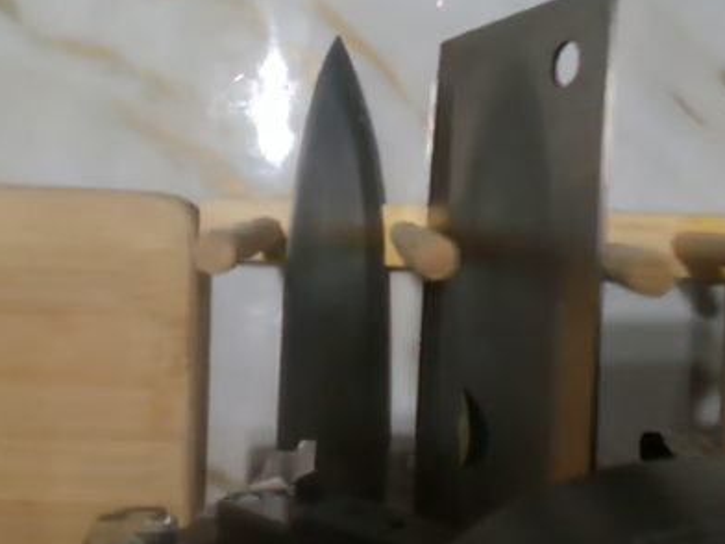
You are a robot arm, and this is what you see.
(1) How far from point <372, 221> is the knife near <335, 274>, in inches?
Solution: Close to 0.8 in.
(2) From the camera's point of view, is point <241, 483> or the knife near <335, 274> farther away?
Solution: Farther: point <241, 483>
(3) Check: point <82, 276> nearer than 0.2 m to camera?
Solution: No.
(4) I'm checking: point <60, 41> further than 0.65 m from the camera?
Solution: No.
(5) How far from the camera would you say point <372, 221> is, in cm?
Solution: Estimated at 24.8 cm.
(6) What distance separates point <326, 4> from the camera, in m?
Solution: Depth: 0.270 m.
